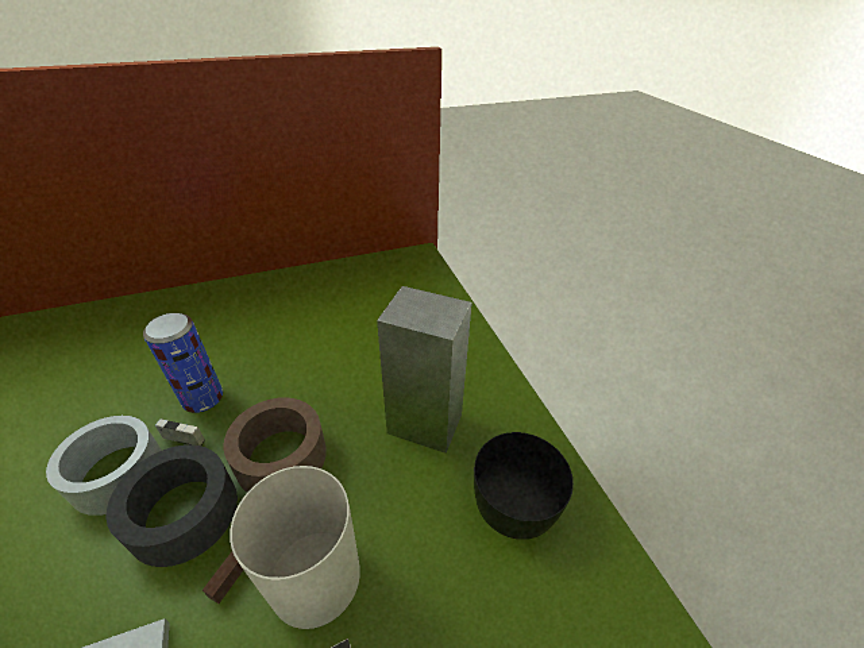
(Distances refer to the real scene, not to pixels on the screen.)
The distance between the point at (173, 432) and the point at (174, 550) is 156 millimetres.
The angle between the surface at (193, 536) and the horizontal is 89°.
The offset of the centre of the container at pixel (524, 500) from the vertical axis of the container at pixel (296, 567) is 228 millimetres.
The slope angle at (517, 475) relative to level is 0°.
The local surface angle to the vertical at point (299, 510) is 1°.
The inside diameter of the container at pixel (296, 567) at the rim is 90 millimetres.
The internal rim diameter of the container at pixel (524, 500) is 102 millimetres.
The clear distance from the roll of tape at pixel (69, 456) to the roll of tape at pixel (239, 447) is 84 millimetres.
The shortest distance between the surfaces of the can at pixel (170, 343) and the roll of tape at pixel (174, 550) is 83 millimetres.
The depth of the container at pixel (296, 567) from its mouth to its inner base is 123 millimetres.
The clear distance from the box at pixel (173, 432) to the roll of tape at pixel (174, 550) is 30 millimetres.
